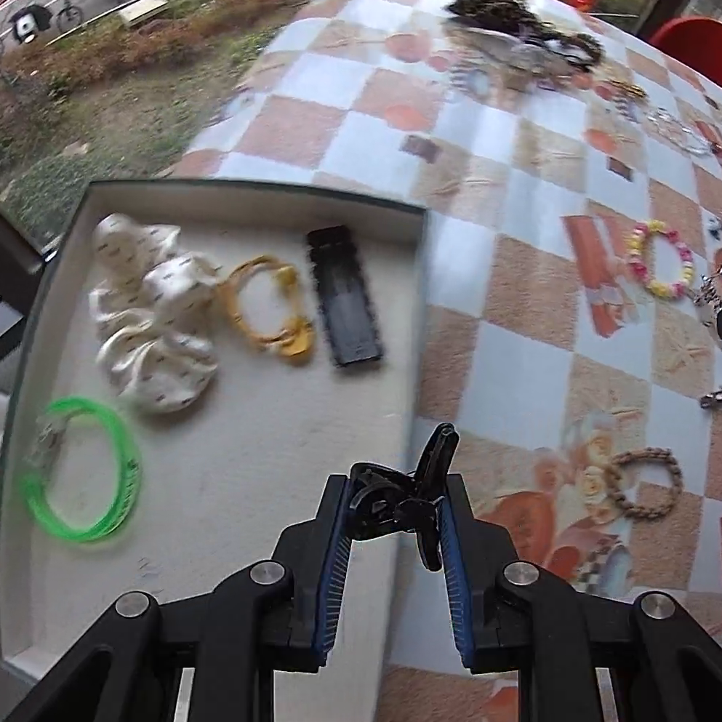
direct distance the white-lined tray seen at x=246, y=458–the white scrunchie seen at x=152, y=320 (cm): 8.4
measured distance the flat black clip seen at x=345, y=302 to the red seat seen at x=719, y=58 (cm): 115.1
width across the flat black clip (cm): 2.8
